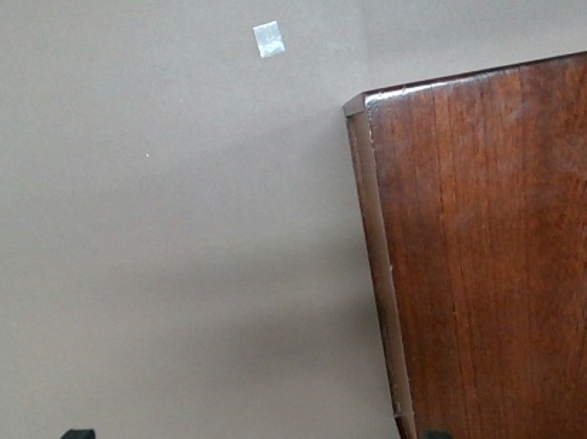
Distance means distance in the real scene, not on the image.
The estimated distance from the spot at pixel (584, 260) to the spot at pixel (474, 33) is 273 mm.
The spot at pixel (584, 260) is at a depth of 352 mm.
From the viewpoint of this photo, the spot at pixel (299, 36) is 534 mm away.
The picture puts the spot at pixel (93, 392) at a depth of 593 mm.
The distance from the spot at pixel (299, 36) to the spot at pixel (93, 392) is 433 mm.
